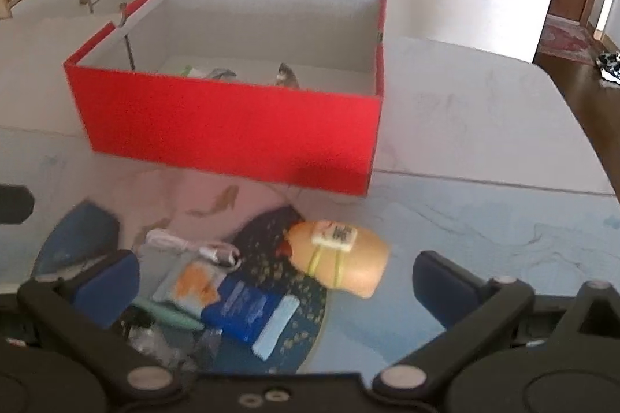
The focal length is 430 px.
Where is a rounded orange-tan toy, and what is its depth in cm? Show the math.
Location: (344, 255)
Endpoints: (285, 241), (384, 269)
Apparent size = √((384 − 285)² + (269 − 241)²) = 103 px
Real size ≈ 7.3 cm
Depth = focal length × real size / apparent size = 430 × 7.3 / 103 = 30.5 cm
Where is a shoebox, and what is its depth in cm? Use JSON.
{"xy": [141, 107], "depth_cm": 35.6}
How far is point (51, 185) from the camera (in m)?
0.386
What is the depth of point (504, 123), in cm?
44.8
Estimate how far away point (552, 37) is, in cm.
224.8
